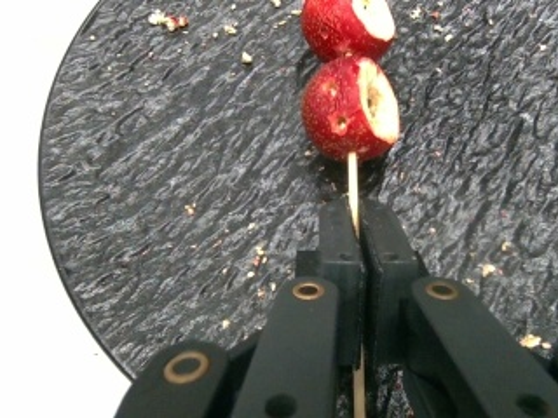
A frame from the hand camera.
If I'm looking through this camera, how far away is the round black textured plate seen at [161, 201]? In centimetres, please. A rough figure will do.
12
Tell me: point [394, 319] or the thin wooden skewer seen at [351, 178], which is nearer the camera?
point [394, 319]
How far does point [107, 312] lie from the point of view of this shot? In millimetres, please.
101
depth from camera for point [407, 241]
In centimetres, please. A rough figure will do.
8
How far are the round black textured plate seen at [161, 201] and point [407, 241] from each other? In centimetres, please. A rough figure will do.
7
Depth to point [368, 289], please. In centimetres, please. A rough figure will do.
8
